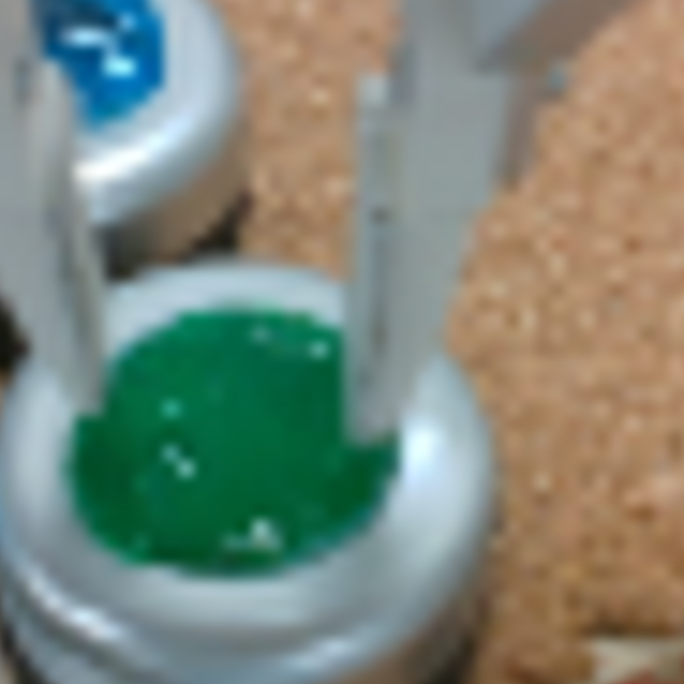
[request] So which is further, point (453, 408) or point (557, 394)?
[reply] point (557, 394)
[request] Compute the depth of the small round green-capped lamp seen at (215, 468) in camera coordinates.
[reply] 189 mm
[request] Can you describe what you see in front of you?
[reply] Two grey gripper fingers reach down on either side of a round, silvery-white object with a glossy green top. A similar object with a blue centre is partly visible at the upper left. Both sit on a speckled tan surface that looks like cork.
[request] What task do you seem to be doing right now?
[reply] Apparently grasping the round green-topped object.
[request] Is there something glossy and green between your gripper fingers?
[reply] Yes, there is.
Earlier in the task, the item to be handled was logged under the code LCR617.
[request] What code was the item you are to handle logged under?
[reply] LCR617
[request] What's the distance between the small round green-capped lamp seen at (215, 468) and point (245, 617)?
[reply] 19 mm
